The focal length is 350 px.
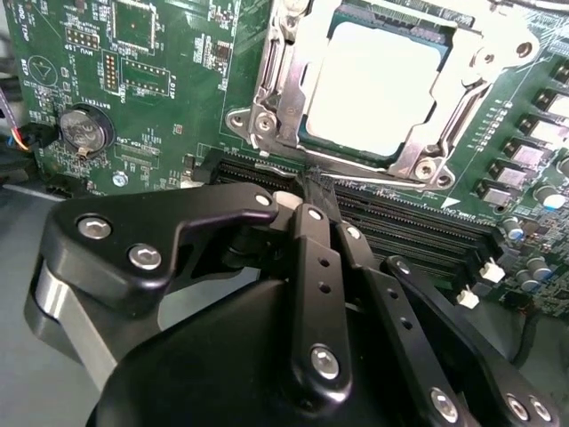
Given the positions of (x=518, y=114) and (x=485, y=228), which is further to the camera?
(x=485, y=228)

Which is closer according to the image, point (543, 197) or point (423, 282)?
point (423, 282)

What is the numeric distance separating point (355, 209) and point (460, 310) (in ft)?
0.273

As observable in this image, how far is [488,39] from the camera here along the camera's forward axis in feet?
0.390

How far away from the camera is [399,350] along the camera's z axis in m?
0.076

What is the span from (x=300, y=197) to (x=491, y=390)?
85mm

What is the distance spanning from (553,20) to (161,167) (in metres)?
0.163

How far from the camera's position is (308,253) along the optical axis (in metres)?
0.095

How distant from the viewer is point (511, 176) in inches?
5.66

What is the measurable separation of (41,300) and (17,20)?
123 millimetres

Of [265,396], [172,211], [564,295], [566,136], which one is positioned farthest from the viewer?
[564,295]

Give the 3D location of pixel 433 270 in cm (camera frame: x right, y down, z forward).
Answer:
(7.9, 3.1, 18.4)

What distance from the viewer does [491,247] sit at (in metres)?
0.163

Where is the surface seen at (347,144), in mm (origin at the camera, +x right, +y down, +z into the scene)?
(26, -27, 142)

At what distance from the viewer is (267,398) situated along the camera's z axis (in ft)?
0.202

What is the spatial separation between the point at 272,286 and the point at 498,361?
2.38 inches

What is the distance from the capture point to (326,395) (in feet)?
0.198

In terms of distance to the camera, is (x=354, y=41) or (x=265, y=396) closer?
(x=265, y=396)

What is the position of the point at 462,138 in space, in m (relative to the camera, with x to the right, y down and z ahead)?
(0.074, -0.030, 0.144)

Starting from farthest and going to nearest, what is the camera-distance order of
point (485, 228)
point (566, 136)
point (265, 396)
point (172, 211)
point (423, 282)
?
point (485, 228) > point (566, 136) > point (423, 282) > point (172, 211) > point (265, 396)

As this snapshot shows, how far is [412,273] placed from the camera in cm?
11.9

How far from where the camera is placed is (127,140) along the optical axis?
163 mm

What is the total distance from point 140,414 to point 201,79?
124 millimetres
